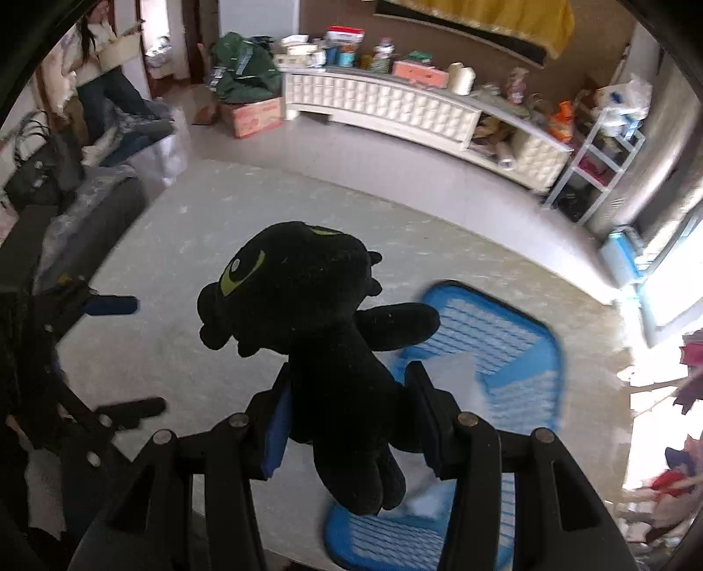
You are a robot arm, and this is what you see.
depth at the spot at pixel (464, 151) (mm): 1311
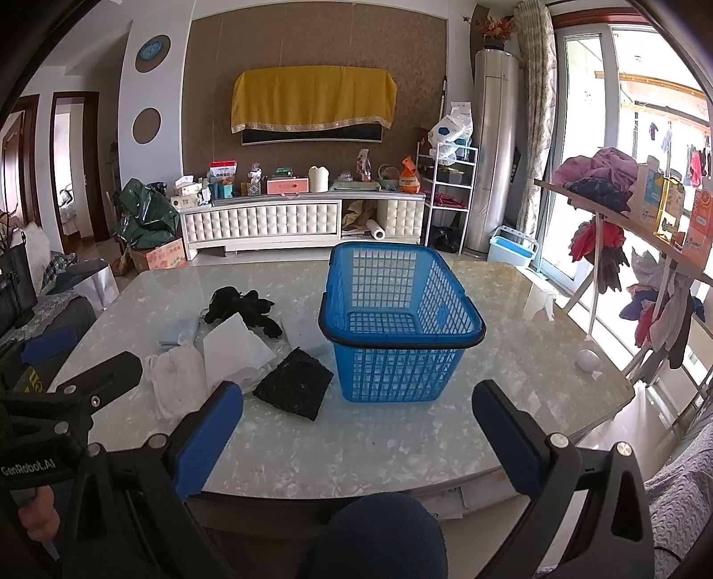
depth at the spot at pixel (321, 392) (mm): 331
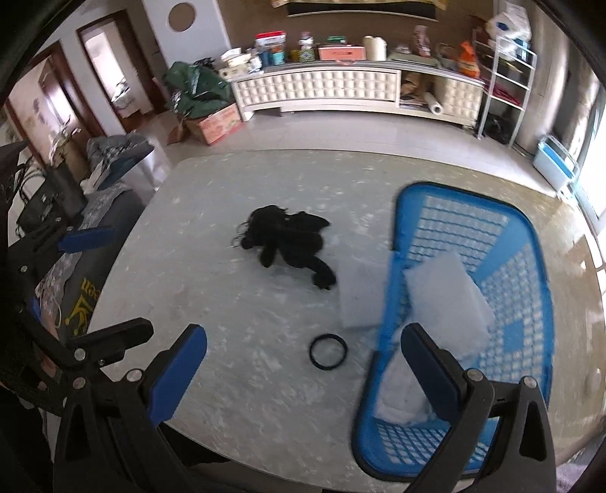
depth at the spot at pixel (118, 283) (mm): 386
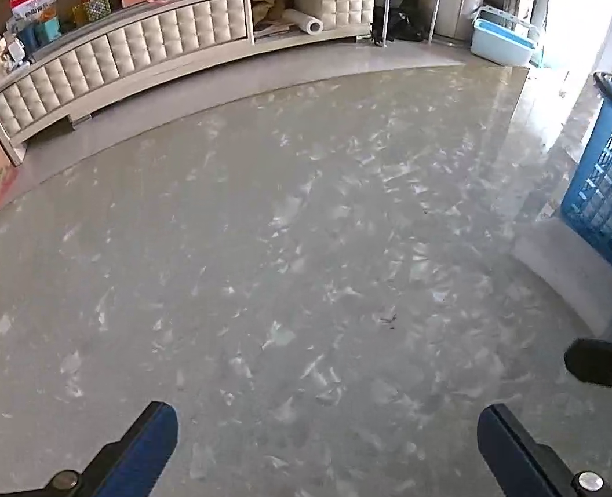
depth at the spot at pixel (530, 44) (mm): 1409
